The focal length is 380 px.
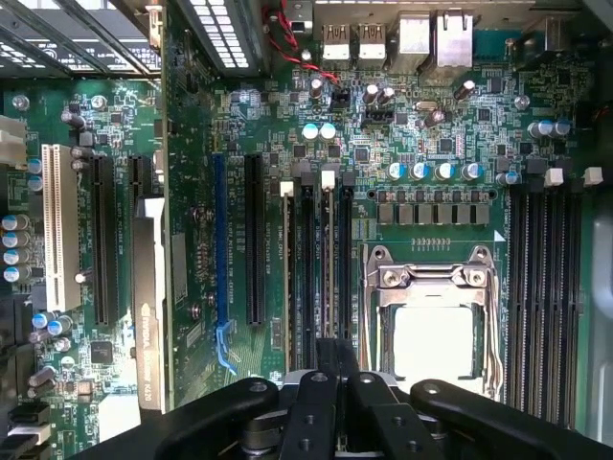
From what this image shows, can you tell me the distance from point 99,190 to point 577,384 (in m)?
0.281

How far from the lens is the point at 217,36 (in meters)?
0.155

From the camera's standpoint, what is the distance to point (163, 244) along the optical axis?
137 millimetres

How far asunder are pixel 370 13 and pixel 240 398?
17.1 centimetres

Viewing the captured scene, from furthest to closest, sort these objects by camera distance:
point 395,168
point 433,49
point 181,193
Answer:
point 395,168
point 433,49
point 181,193

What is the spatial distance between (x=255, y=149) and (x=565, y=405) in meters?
0.224

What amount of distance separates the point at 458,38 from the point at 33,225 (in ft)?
0.779

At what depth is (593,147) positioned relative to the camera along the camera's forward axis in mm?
205

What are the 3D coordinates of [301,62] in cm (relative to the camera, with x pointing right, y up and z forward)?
(-0.2, 8.5, 18.7)

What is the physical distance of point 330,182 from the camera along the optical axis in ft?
0.611

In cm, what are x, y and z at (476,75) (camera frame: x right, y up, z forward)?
(9.3, 8.6, 20.3)

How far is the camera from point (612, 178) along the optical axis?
0.639ft

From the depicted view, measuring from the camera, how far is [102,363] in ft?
0.684

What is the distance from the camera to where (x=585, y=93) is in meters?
0.204

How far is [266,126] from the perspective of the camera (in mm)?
203

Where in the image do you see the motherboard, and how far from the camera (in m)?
[441,143], 0.204 m

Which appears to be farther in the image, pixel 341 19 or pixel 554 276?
pixel 554 276

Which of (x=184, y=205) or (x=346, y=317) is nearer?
(x=184, y=205)
